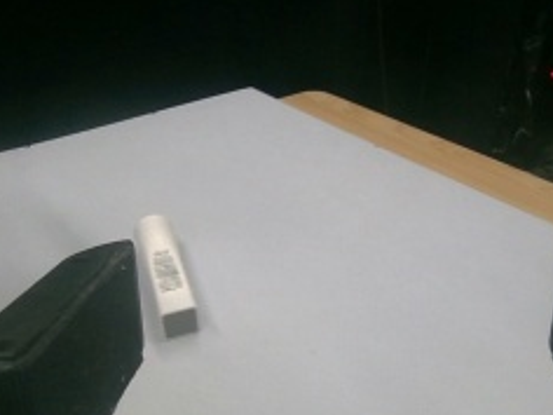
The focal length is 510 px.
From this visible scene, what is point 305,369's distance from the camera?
24.9 centimetres

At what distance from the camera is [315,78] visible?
1.352m

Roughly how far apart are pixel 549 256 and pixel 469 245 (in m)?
0.051

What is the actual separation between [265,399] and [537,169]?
184.6 centimetres

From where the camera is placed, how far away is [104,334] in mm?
78

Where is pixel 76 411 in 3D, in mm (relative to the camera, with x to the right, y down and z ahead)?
(-28, 28, 70)

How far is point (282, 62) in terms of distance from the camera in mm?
1258

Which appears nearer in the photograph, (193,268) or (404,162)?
(193,268)

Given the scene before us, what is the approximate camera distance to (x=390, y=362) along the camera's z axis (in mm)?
252

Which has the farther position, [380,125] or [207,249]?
[380,125]

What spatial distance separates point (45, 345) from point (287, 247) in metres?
0.277

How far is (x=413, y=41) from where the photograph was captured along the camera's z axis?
1402 mm

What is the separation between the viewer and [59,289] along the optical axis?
0.245 ft

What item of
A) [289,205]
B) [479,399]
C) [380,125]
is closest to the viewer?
[479,399]

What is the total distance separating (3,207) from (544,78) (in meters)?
1.891

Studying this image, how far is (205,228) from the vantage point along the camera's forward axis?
0.358 m

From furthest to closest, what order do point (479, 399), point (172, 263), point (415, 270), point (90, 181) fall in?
1. point (90, 181)
2. point (415, 270)
3. point (172, 263)
4. point (479, 399)

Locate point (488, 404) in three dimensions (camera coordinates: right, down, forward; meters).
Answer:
(0.099, 0.092, 0.230)

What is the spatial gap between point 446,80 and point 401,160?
1.104 m

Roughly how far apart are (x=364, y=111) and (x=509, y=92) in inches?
51.45

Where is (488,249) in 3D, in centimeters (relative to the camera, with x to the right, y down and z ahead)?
(14.1, 2.8, 33.3)

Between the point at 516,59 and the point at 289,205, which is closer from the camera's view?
the point at 289,205

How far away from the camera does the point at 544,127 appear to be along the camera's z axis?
73.14 inches
